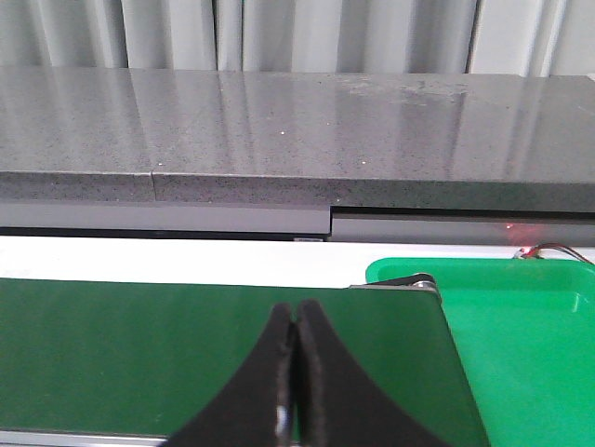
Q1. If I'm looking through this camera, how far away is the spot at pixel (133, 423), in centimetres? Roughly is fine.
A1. 29

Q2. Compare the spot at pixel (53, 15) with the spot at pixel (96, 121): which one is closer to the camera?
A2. spot at pixel (96, 121)

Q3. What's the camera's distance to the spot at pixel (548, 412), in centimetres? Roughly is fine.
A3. 38

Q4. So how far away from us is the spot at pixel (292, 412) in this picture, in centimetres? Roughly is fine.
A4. 7

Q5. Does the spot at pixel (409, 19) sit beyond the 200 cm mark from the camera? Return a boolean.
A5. false

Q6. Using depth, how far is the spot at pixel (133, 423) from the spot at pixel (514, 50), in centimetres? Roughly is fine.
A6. 112

